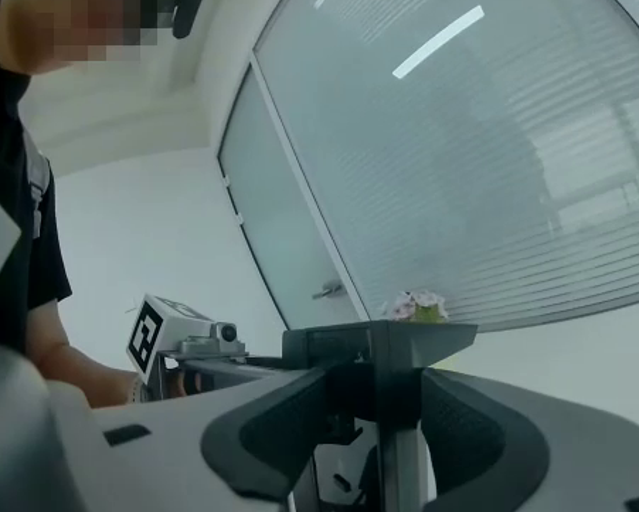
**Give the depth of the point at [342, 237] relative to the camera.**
about 0.78 metres

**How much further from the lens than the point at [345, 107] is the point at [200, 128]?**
about 1.05 metres

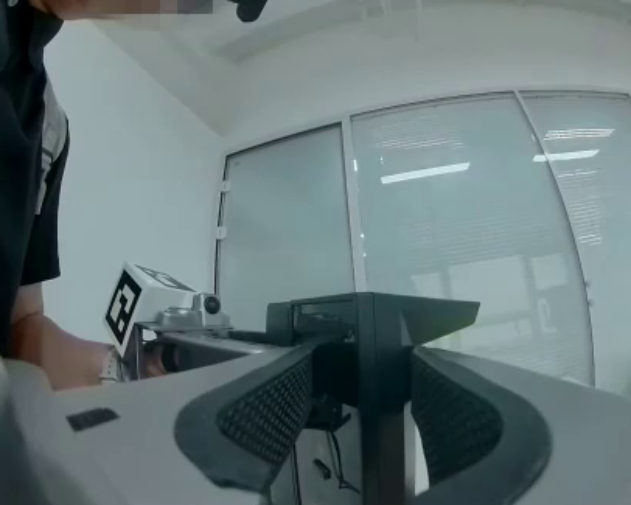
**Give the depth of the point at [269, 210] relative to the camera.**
about 1.35 metres

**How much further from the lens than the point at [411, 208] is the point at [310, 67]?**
about 0.44 metres

